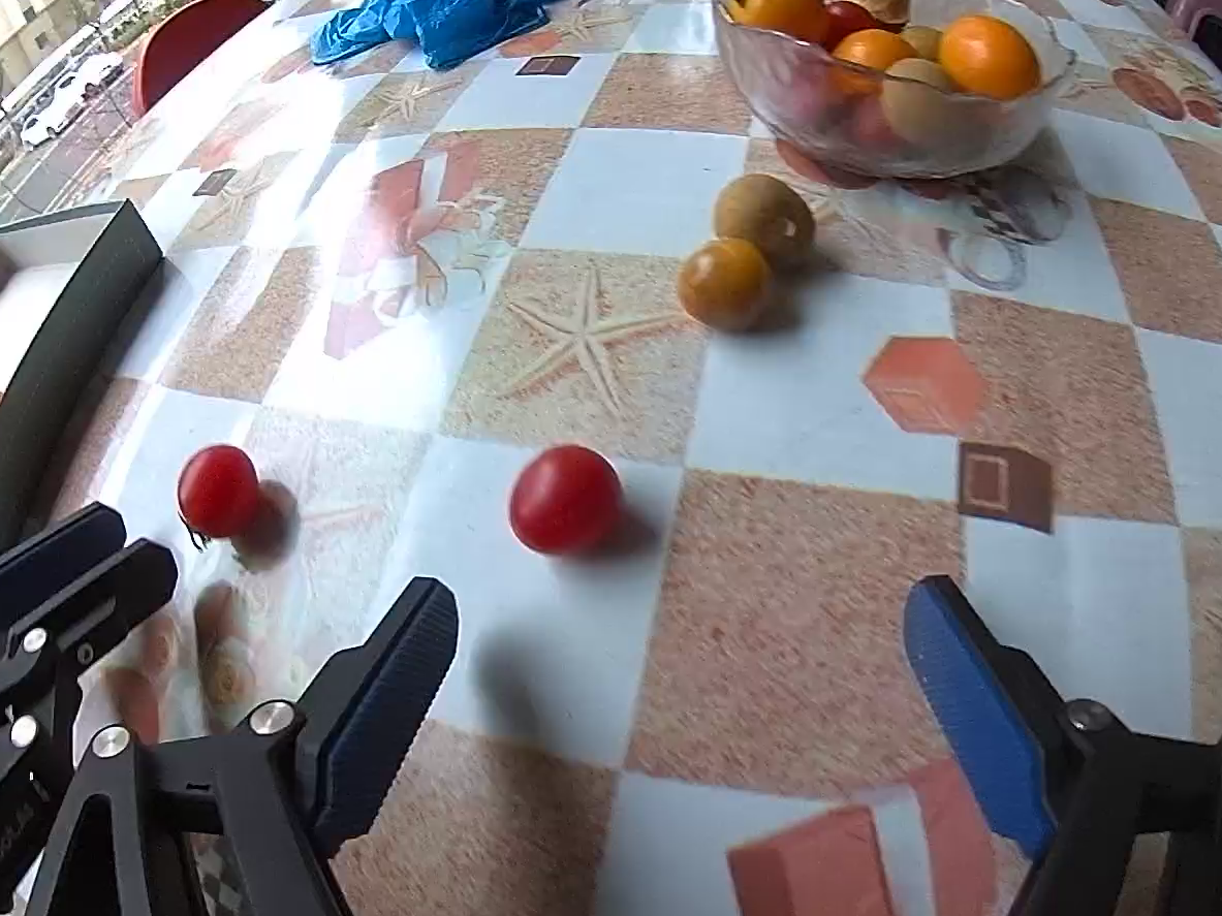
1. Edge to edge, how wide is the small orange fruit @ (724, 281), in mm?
23 mm or so.
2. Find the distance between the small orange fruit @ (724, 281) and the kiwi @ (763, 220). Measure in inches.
I get 0.8 in.
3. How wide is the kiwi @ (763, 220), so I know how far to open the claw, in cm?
Somewhere near 2.7 cm.
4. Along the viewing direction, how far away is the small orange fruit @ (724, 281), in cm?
14.8 cm from the camera.
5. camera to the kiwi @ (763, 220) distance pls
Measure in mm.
It's 154 mm away.
